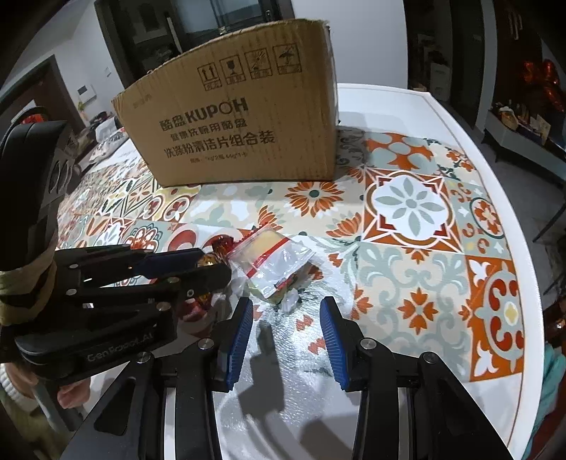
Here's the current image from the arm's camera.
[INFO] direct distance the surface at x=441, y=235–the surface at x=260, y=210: 0.163m
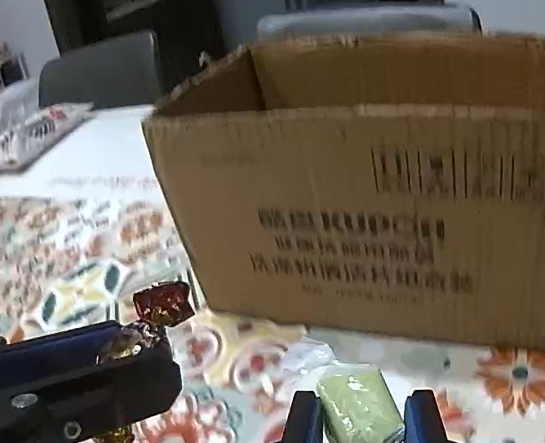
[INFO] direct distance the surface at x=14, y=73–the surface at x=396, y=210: 2.351m
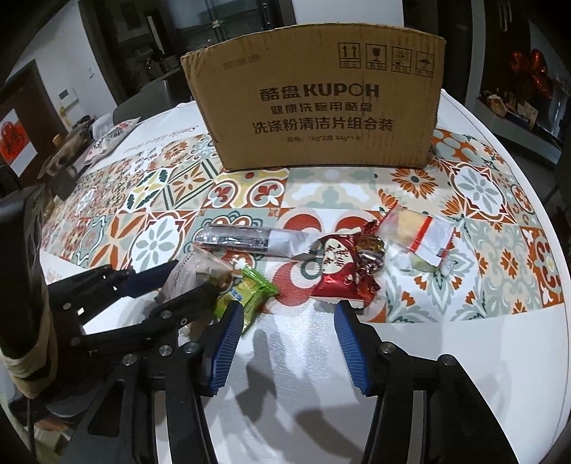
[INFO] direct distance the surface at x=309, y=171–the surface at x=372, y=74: 0.124m
